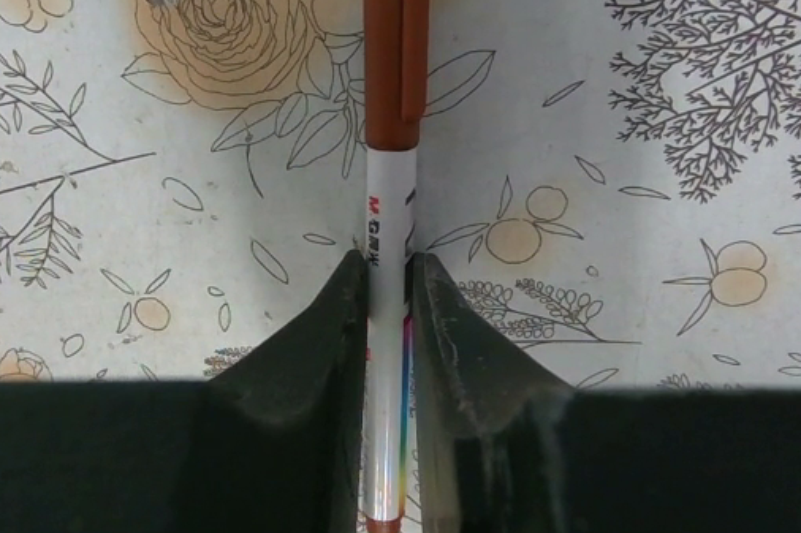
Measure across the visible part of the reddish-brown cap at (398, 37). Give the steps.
Physical size: about 1.1 cm
Edges: (364, 37), (426, 37)
Apparent size = 426 - 364 = 62 px
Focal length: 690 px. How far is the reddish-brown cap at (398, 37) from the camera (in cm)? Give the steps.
Distance = focal length * physical size / apparent size = 690 * 1.1 / 62 = 12.2 cm
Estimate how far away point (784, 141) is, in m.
0.132
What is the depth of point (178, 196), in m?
0.156
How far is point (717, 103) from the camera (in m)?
0.132
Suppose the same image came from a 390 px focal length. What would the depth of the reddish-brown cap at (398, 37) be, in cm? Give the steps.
Distance = focal length * physical size / apparent size = 390 * 1.1 / 62 = 6.9 cm
